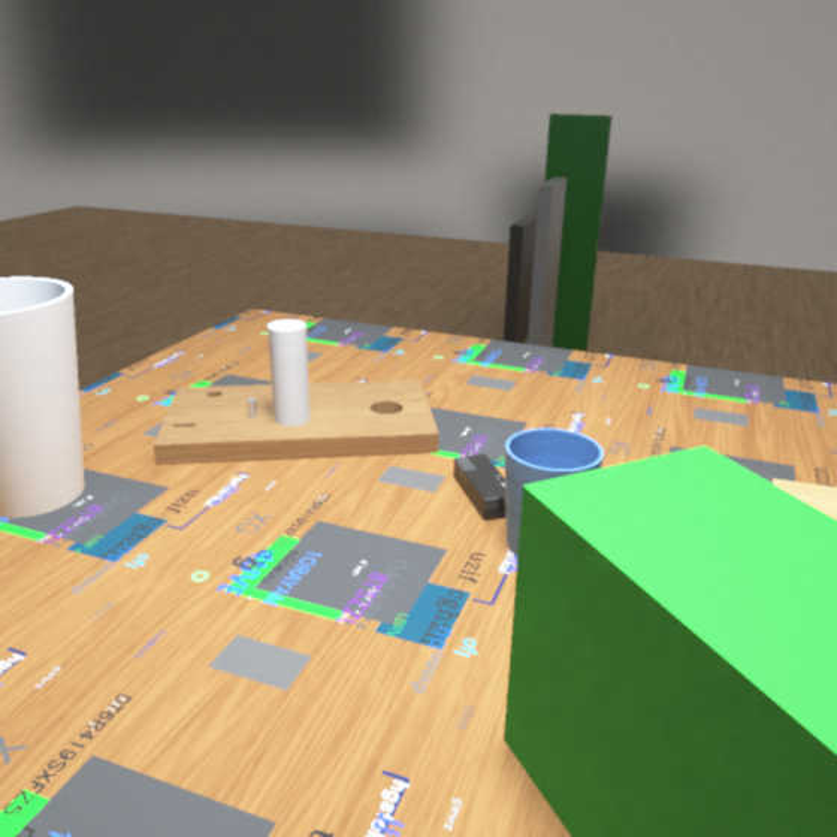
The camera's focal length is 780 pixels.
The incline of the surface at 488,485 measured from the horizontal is 1 deg.
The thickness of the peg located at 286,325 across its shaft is 2.3 cm.
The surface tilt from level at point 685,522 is 0 deg.
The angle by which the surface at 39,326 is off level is 84 deg.
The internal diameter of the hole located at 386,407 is 2.2 cm.
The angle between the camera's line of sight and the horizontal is 24 deg.
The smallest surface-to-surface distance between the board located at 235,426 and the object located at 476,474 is 3.3 cm.
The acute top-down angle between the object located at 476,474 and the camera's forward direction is 16 deg.
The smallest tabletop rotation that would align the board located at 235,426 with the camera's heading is 83 deg.
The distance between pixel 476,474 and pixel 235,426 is 15.8 cm.
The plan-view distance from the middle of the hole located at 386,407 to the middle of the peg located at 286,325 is 6.3 cm.
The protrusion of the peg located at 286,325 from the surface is 6.2 cm.
